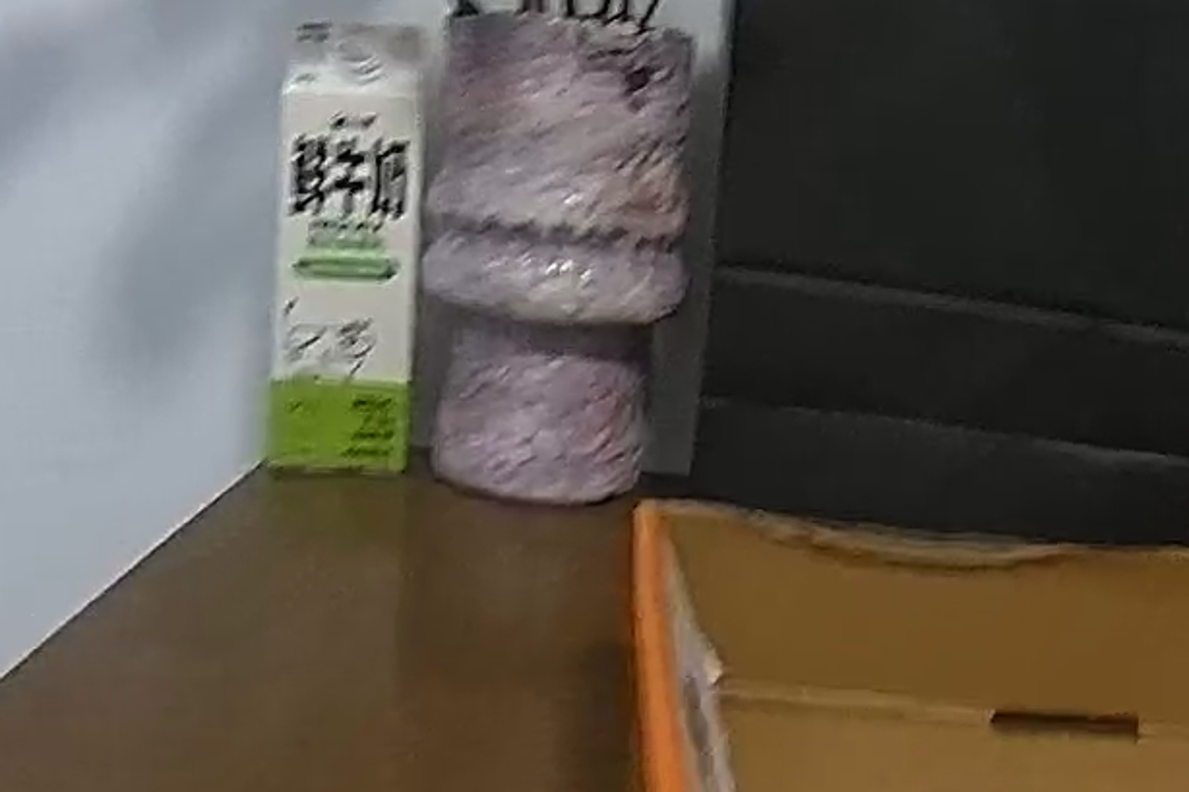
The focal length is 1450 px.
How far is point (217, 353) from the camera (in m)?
0.893
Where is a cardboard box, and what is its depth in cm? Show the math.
Position in the image: (355, 86)
Edge pixels: (276, 246), (418, 252)
Size in pixels = sqrt((418 - 276)**2 + (252 - 246)**2) = 142 px
Actual size ~ 7.4 cm
Distance = focal length * actual size / size in pixels = 1450 * 7.4 / 142 = 75.6 cm
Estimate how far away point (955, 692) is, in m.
0.510
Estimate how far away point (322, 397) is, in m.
0.774
